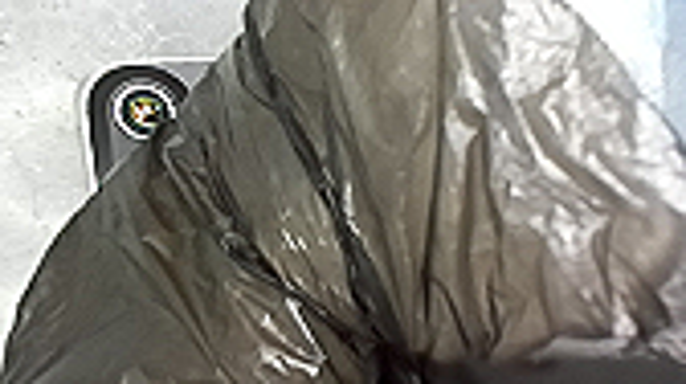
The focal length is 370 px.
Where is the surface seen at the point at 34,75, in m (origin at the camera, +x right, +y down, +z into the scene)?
(-0.489, -0.185, 0.586)

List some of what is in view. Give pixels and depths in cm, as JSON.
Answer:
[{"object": "dark translucent sack", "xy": [308, 194], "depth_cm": 13.3}]

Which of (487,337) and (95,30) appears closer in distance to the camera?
(487,337)

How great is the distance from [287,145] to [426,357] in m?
0.089

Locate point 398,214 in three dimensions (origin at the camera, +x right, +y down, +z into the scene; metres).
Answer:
(0.018, 0.007, 0.124)

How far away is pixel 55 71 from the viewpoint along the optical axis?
59.6 cm

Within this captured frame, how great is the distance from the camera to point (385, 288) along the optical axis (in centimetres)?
12.4

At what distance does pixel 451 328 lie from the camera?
124mm

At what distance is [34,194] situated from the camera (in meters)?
0.601

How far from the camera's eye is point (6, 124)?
0.579m

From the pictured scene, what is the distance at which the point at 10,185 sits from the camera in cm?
58.7

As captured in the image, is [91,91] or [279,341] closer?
[279,341]

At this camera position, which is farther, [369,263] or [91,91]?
[91,91]

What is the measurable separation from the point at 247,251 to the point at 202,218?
0.089ft

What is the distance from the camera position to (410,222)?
0.405 feet

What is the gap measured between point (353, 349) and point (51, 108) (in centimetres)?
69.7

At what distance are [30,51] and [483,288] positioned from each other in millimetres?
749

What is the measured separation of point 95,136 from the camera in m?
0.364
